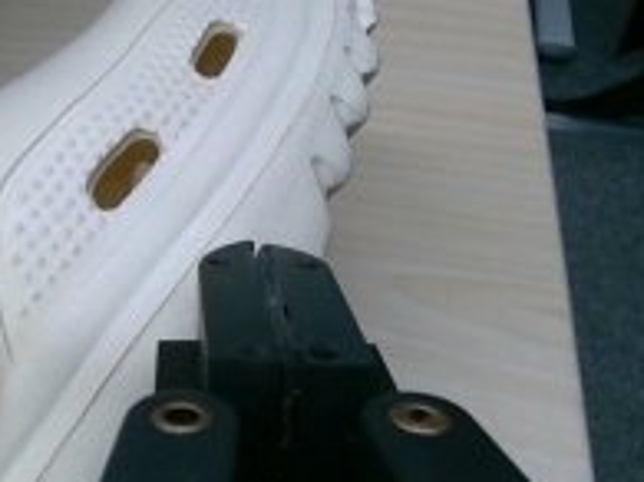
The distance between the camera and the spot at (24, 348) comes out to 0.106 m.
The Euclidean distance from the spot at (559, 387) to the spot at (74, 351) measures 0.166 m.
The scene depth at the spot at (74, 351) is 0.108 m.
In the comparison between the spot at (619, 255) and the spot at (526, 457), the closer to the camera is the spot at (526, 457).
The spot at (612, 467) has a depth from the camera of 0.887 m.
Seen from the camera, of the spot at (216, 229) and the spot at (559, 387) the further one is the spot at (559, 387).
The segment joining the spot at (619, 255) and the spot at (24, 348) has a length of 1.106 m.
